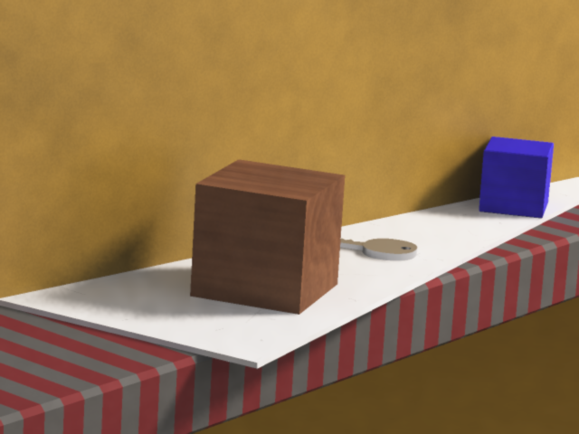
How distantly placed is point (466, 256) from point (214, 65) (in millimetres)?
126

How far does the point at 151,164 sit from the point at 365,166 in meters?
0.115

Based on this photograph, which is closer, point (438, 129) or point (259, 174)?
point (259, 174)

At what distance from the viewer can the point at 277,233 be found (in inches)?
31.90

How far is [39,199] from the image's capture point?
2.671ft

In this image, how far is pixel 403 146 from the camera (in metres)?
0.944

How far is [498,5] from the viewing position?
965mm

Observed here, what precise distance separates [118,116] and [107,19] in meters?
0.036

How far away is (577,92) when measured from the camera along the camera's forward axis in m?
1.017

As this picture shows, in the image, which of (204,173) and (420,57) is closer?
(204,173)

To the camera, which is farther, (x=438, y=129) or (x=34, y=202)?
(x=438, y=129)

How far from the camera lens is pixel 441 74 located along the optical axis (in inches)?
37.41

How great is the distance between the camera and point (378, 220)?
94.2 cm

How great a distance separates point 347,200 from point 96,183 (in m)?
0.134

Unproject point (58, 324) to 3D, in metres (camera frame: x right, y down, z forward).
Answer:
(-0.079, 0.037, 0.795)

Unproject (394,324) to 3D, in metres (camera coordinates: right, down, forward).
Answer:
(0.039, 0.039, 0.855)

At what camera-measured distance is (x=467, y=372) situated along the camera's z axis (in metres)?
3.604
